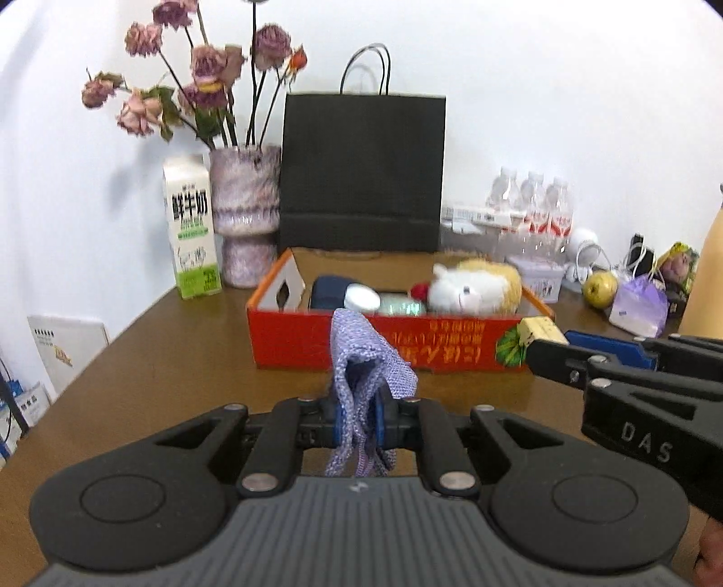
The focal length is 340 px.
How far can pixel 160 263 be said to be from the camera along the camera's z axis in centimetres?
66.4

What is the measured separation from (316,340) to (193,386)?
0.14 m

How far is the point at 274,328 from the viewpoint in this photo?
326 millimetres

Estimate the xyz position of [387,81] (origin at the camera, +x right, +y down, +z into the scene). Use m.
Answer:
(0.051, -0.403, 0.523)

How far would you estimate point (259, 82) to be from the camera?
42.2 centimetres

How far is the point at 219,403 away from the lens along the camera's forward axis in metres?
0.29

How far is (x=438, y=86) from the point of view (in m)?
0.53

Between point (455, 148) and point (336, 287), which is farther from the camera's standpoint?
point (455, 148)

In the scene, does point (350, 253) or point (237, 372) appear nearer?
point (237, 372)

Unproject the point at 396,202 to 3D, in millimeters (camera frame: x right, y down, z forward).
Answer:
(58, -154, 508)

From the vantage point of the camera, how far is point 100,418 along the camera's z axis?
246mm

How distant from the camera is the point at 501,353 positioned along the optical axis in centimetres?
34.0

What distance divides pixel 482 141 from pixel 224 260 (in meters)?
0.53

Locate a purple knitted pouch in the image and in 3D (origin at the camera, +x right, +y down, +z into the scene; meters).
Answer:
(362, 361), at (0.001, 0.022, 0.119)

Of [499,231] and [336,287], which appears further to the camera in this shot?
[499,231]

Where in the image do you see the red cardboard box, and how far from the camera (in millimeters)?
[298, 343], 334 millimeters

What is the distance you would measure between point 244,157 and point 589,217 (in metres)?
0.71

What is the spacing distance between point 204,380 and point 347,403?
26.9 cm

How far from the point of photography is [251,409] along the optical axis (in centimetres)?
29.0
